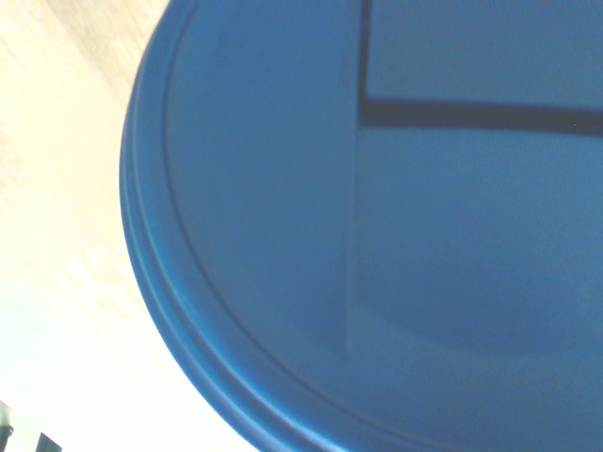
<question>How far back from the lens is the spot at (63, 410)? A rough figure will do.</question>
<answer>approximately 46 cm</answer>
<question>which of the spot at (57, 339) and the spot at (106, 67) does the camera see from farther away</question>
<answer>the spot at (57, 339)</answer>
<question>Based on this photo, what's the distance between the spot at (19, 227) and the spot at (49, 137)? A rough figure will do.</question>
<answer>approximately 7 cm</answer>
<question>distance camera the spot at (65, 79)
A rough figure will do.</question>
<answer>approximately 31 cm</answer>
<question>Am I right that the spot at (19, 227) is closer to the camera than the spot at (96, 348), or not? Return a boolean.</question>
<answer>true</answer>
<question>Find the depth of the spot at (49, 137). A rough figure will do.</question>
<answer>approximately 32 cm</answer>
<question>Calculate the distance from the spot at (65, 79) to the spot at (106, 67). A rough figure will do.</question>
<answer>approximately 2 cm</answer>
